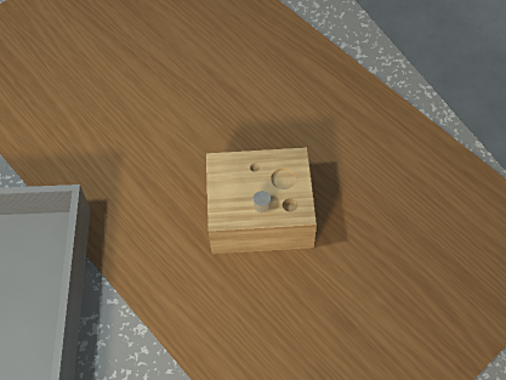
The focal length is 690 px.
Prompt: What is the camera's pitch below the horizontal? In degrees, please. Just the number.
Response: 58

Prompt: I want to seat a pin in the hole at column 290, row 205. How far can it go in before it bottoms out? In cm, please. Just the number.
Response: 0.8

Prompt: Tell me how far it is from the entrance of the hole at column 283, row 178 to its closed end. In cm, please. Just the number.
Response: 0.4

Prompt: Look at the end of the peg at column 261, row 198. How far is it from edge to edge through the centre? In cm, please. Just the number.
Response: 1.4

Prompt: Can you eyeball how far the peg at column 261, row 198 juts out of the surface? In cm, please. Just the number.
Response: 1.2

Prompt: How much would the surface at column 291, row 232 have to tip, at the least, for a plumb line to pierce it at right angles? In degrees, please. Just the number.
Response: 89

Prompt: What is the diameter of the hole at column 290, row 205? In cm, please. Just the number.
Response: 1.3

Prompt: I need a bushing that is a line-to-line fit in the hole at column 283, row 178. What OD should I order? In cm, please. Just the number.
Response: 2.2

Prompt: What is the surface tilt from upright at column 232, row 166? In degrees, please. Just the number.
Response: 90

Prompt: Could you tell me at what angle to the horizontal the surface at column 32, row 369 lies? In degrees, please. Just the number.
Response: 0

